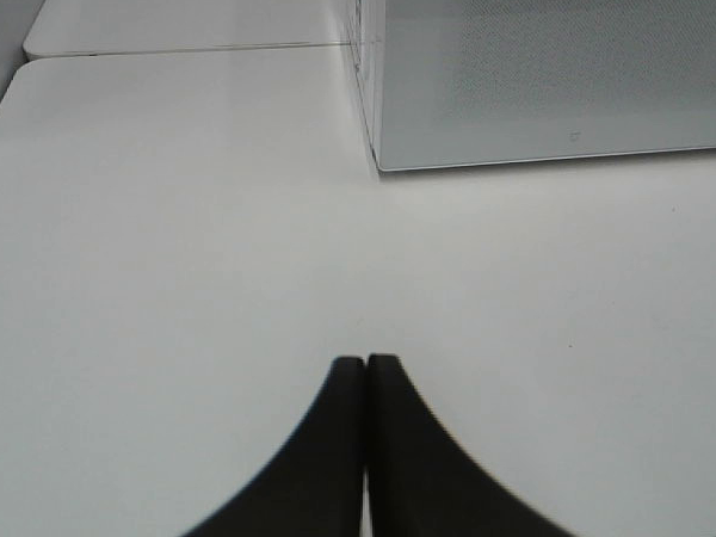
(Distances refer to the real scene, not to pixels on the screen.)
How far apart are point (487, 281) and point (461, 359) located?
7.6 cm

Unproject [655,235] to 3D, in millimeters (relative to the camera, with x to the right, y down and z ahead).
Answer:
(246, -27, 486)

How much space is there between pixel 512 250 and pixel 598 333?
9.4 centimetres

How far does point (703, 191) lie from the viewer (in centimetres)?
52.1

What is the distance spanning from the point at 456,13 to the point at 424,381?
0.261 m

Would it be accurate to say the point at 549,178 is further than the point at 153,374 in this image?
Yes

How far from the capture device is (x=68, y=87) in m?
0.641

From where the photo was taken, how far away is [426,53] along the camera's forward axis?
436mm

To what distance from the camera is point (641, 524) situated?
341 millimetres

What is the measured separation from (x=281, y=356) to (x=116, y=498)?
12.9cm

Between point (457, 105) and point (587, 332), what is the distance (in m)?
0.204

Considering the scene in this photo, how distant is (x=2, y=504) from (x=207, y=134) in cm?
36.1

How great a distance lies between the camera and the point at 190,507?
350mm

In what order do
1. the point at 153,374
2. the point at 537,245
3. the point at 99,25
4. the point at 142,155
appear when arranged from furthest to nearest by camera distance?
the point at 99,25 > the point at 142,155 > the point at 537,245 > the point at 153,374

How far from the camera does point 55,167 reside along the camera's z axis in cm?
55.3

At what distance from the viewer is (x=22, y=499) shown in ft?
1.163

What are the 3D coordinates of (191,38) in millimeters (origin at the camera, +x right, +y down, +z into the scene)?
(-202, -279, 711)

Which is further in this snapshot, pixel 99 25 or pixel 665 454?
pixel 99 25

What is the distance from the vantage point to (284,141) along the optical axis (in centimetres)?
57.6

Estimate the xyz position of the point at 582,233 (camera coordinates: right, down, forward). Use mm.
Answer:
(187, -29, 490)

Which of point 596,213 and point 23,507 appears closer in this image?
point 23,507

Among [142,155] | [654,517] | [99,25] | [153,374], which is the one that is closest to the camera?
[654,517]

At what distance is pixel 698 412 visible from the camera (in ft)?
1.262
